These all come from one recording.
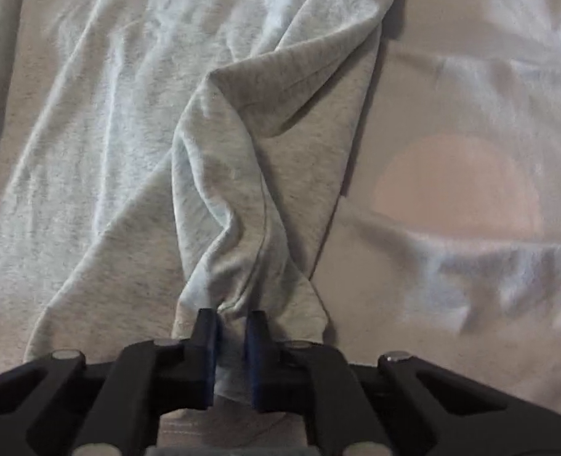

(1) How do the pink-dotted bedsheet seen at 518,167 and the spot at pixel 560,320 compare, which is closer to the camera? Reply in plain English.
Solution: That's the spot at pixel 560,320.
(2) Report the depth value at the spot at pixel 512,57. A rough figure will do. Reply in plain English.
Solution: The camera is 183mm from the spot at pixel 512,57.
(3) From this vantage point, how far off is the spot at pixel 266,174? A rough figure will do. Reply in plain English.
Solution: It's about 189mm away.
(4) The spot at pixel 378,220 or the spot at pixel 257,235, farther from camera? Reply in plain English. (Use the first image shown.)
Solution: Looks like the spot at pixel 378,220.
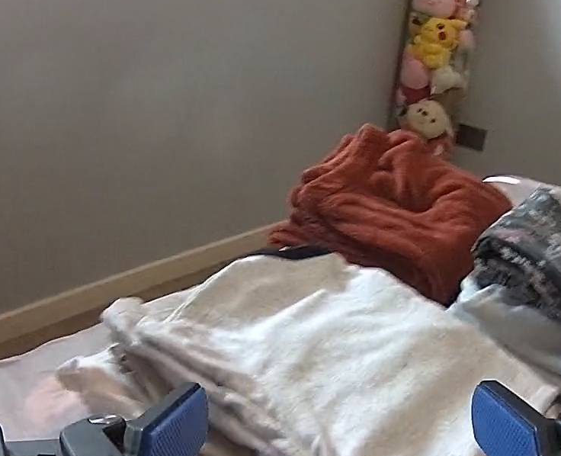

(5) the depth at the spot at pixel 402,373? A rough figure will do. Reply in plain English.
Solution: Around 340mm.
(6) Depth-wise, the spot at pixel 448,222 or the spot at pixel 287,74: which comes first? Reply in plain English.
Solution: The spot at pixel 448,222 sits closer.
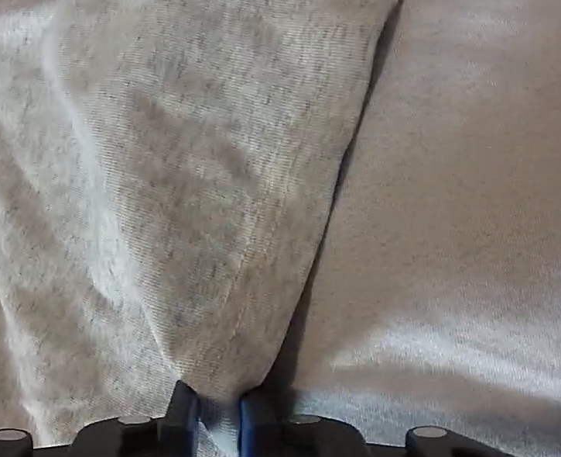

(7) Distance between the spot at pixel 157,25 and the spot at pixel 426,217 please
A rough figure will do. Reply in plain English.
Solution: They're about 110mm apart.
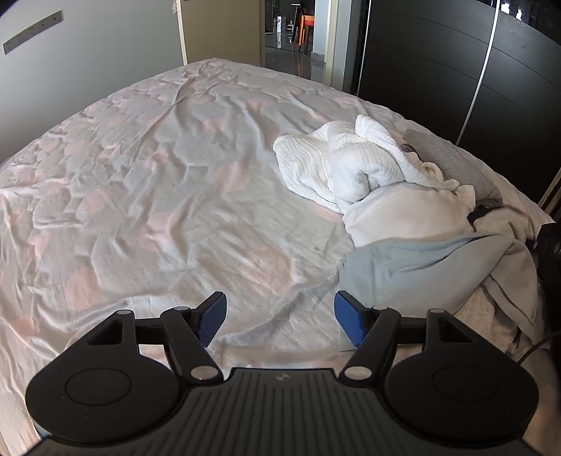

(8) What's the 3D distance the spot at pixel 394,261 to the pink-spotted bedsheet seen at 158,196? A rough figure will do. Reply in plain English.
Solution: Just about 345mm.
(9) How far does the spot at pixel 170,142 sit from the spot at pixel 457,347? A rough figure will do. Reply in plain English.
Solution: approx 542mm
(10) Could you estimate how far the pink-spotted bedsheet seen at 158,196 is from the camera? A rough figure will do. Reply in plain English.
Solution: It's roughly 376mm from the lens.
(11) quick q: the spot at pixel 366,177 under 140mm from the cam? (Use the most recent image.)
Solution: No
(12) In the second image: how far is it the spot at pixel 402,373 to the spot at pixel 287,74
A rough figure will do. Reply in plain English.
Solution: Around 1384mm, point to point.
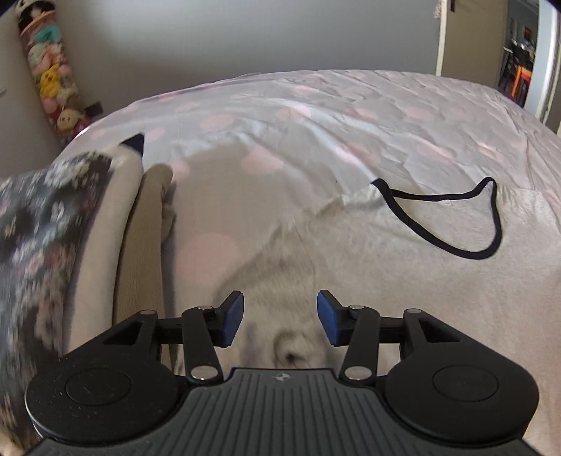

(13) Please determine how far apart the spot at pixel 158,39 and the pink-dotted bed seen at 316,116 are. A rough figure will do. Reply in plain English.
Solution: They're about 1305mm apart.
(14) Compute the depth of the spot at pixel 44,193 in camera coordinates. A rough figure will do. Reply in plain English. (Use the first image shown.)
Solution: It's roughly 226mm from the lens.
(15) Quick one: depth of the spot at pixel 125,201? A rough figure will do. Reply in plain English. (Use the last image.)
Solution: Maybe 220mm.
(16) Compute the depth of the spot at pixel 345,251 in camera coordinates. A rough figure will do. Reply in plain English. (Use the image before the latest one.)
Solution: 318mm.
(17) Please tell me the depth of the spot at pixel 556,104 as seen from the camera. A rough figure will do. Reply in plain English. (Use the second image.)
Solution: Around 1788mm.
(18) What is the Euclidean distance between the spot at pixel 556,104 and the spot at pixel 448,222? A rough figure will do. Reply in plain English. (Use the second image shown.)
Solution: Straight line: 1515mm.
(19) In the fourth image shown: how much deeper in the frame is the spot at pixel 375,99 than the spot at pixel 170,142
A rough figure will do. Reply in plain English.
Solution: 972mm.
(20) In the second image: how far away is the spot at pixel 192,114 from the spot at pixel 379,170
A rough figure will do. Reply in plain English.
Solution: I get 895mm.
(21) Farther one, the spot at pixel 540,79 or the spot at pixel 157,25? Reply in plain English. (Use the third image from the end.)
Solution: The spot at pixel 157,25, by depth.
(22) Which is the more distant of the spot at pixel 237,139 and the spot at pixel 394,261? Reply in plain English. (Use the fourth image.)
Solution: The spot at pixel 237,139.
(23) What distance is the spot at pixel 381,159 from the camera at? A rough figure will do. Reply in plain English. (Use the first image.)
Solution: 186mm from the camera.
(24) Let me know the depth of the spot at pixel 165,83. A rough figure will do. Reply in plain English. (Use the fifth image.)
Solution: The depth is 1260mm.
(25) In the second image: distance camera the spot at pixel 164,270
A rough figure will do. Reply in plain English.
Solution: Depth: 1537mm.
